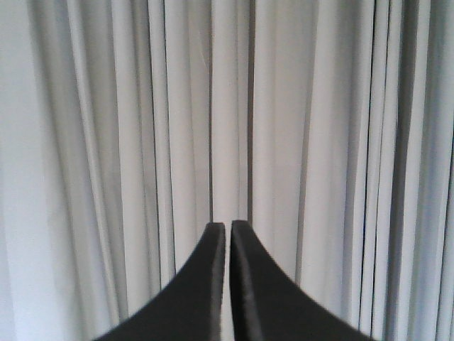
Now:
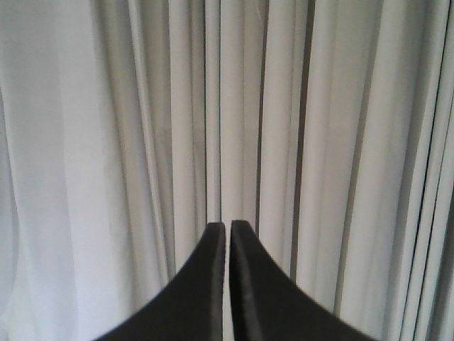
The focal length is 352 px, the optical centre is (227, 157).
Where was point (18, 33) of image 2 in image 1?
out of view
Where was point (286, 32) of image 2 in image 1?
[230, 78]
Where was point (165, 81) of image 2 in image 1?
[113, 126]
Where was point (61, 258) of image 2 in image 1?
[0, 321]
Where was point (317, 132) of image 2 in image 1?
[265, 171]
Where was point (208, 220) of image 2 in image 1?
[162, 265]
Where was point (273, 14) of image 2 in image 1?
[217, 62]
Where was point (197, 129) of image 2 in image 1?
[147, 172]
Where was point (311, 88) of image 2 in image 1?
[257, 129]
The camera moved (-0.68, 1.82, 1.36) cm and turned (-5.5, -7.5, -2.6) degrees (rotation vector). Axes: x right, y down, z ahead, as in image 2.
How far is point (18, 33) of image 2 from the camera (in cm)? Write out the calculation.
Match in image 1: out of view, so can't triangulate
Depth by eye ≈ 82.2 cm
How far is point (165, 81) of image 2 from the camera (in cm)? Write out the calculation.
Match in image 1: (113, 126)
Lens distortion: small
Without the rotation = (113, 126) rotated by (5.5, 7.5, 2.6) degrees = (163, 89)
Parallax in y = 89 - 81 = 8 px, too small to triangulate
Depth by eye ≈ 91.0 cm
